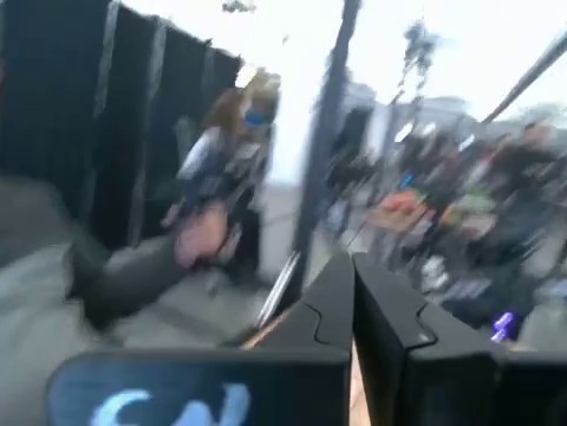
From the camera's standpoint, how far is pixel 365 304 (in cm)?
8.3

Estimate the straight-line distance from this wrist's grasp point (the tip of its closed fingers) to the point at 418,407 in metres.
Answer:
0.05

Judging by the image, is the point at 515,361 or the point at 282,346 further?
the point at 282,346

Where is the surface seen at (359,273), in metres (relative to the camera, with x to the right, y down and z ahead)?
(0.018, 0.014, 0.090)

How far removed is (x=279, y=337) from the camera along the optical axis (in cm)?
6.2

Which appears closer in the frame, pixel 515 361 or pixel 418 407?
pixel 515 361

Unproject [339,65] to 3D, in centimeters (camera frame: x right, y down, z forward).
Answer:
(11.7, -30.6, 79.5)

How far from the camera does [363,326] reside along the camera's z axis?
86 millimetres

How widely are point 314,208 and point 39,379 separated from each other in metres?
0.55

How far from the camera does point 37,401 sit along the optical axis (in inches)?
20.24

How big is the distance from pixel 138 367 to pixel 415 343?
0.140ft

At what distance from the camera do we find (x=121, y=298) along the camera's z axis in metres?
0.77

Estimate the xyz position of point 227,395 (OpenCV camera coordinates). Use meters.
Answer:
(-0.005, 0.017, 0.036)

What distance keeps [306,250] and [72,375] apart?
827 mm

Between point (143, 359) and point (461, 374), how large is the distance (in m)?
0.04

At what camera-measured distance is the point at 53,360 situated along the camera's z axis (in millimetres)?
571

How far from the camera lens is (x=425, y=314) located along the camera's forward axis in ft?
0.23

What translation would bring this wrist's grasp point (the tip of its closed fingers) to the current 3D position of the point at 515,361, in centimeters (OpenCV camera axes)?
(0.5, -0.4, -7.3)

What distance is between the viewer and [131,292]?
0.78 meters

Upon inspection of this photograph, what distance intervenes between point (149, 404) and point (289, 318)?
0.113 ft

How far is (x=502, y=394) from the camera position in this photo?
36 millimetres
